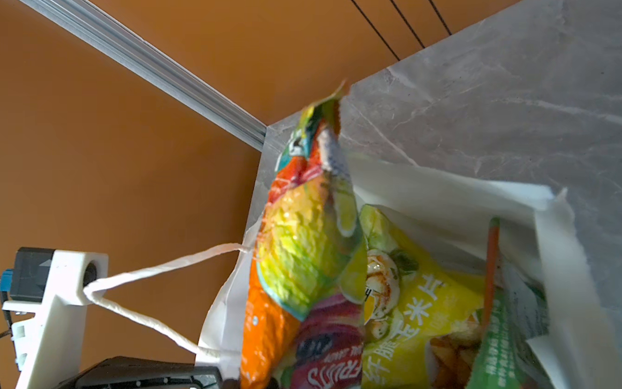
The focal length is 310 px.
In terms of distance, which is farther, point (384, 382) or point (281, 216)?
point (384, 382)

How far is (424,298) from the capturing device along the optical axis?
0.216 meters

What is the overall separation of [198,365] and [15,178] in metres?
0.451

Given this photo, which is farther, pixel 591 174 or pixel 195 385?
pixel 591 174

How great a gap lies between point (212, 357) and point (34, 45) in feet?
1.844

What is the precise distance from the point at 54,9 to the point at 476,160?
0.653 meters

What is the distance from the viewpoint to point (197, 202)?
61.6 centimetres

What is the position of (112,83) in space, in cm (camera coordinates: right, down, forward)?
(-36.3, -19.0, 52.1)

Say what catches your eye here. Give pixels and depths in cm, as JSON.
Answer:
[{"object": "orange packet", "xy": [260, 332], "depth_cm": 7.7}]

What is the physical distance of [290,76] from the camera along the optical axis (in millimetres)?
600

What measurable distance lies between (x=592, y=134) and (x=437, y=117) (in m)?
0.152

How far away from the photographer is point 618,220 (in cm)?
31.3

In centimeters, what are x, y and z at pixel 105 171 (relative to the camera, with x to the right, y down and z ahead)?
(-36.1, -3.9, 49.0)

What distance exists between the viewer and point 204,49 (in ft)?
1.825

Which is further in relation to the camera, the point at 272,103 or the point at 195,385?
the point at 272,103

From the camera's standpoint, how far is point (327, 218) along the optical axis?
87mm

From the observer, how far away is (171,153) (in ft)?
1.934

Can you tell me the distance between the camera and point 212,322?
0.604 feet
